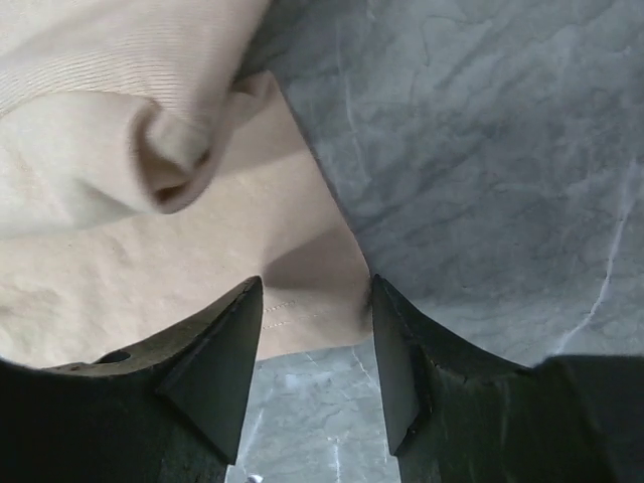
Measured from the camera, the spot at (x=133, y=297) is 17.3 cm away.
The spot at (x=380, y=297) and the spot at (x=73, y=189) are 8.7 cm apart.
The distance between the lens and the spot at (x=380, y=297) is 12.4 cm.
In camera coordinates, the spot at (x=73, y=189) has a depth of 9.0 cm.
